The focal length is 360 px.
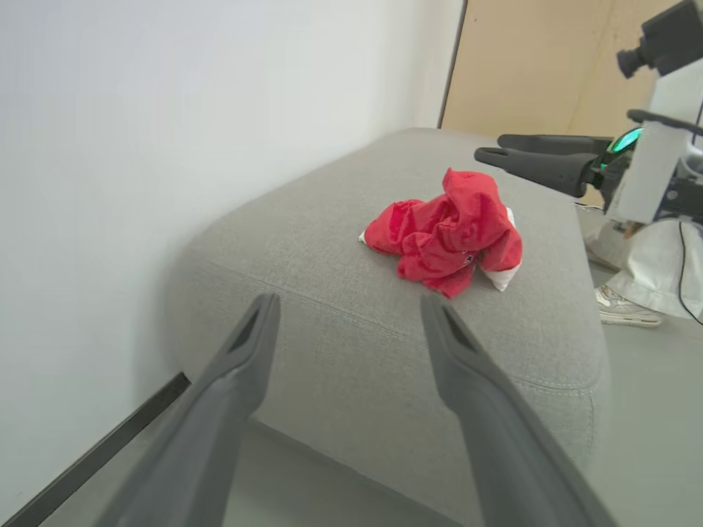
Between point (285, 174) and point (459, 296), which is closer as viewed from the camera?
point (459, 296)

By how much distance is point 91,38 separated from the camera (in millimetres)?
342

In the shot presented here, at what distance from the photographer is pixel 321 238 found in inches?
18.31

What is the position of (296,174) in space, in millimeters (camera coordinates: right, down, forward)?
(-116, -188, 759)

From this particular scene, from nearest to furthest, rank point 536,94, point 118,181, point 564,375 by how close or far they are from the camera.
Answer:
point 564,375 < point 118,181 < point 536,94

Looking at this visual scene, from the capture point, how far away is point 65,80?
338 millimetres

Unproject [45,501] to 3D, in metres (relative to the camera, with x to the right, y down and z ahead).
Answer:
(-0.411, 0.321, 0.475)

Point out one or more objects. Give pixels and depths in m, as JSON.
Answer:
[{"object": "grey seat", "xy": [343, 322], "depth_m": 0.393}]

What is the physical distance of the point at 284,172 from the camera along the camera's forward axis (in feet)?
2.377

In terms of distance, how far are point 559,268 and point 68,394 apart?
0.665 m

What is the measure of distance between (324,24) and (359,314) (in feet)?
1.826

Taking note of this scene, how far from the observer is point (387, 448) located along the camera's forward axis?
40.9 centimetres

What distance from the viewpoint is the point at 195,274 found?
1.508ft

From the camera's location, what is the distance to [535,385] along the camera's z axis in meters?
0.343

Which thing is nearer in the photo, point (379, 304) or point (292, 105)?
point (379, 304)

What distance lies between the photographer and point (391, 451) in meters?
0.408

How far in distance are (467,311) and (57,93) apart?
18.25 inches

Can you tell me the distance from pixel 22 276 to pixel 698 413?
3.925ft
